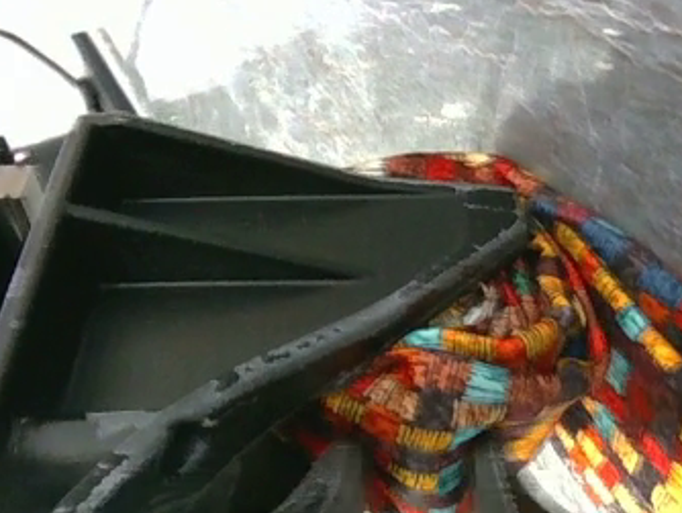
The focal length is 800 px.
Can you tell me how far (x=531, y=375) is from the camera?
0.132 m

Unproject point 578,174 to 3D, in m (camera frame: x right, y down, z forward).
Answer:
(0.043, -0.015, 0.141)

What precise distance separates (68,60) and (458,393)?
52.7 centimetres

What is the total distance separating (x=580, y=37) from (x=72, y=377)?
9.6 centimetres

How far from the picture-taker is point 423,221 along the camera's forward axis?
14.8 centimetres

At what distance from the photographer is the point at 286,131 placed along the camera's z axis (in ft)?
0.908

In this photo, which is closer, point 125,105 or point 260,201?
point 260,201

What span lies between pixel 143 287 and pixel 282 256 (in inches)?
0.95

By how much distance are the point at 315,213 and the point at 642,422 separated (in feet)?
0.233

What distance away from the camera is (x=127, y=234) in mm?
133

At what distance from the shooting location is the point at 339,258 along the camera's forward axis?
142 millimetres

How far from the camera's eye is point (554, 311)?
136 mm

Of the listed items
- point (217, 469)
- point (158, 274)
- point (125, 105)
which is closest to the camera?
point (217, 469)

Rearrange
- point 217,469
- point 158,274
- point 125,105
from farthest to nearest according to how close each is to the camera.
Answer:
1. point 125,105
2. point 158,274
3. point 217,469

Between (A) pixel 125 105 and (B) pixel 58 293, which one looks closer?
(B) pixel 58 293

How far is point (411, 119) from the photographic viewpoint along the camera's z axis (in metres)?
0.192

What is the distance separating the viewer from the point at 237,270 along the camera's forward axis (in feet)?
0.453

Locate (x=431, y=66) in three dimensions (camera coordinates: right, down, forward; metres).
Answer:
(0.020, -0.040, 0.175)

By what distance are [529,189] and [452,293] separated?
30mm

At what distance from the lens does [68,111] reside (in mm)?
600

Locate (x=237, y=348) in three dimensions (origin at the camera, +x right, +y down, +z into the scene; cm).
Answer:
(-1.6, 1.5, 12.9)

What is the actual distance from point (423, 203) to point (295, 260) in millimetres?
29

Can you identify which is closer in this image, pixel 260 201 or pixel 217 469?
pixel 217 469
